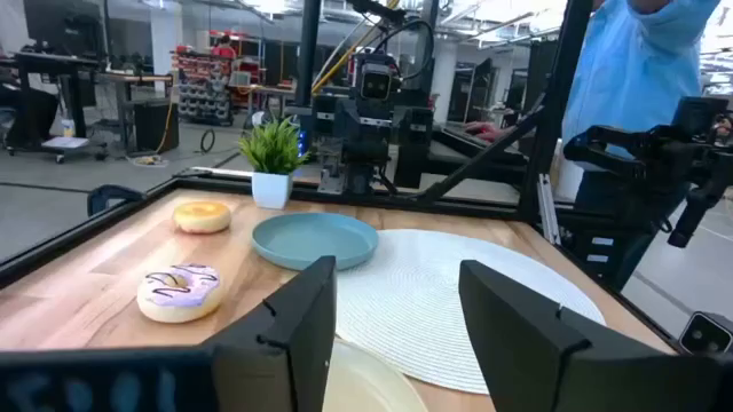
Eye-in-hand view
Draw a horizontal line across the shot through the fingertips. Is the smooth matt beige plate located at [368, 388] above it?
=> No
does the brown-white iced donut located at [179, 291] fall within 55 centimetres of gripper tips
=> Yes
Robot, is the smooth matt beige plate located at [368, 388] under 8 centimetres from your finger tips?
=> No
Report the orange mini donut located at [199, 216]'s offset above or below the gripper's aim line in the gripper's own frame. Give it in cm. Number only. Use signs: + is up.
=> -11
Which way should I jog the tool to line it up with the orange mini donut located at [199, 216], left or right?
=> left
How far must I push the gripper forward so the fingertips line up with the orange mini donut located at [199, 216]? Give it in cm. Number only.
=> 34
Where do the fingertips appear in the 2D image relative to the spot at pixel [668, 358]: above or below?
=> Above
